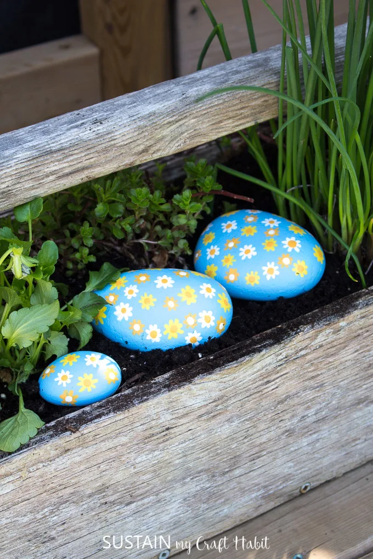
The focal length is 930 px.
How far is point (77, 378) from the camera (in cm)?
62.6
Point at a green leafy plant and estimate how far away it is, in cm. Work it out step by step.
Position in the image: (126, 216)
Endpoints: (20, 236), (229, 193)
Span in pixels = √((229 − 20)² + (236 − 193)²) = 213 px
Actual span ≈ 16.8 cm
Depth = focal length × actual span ÷ span in pixels = 930 × 16.8 ÷ 213 = 73.4 cm
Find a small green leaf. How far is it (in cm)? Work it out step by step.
Position in the image: (102, 277)
Endpoints: (85, 289), (117, 268)
Span in pixels = √((117 − 85)² + (289 − 268)²) = 38 px
Actual span ≈ 2.8 cm
Depth = focal length × actual span ÷ span in pixels = 930 × 2.8 ÷ 38 = 68.5 cm
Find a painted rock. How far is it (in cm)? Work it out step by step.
Position in the image: (163, 309)
Endpoints: (98, 313), (231, 306)
Span in pixels = √((231 − 98)² + (313 − 306)²) = 133 px
Actual span ≈ 9.5 cm
Depth = focal length × actual span ÷ span in pixels = 930 × 9.5 ÷ 133 = 66.4 cm
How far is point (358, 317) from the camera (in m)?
0.680
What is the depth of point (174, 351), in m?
0.656
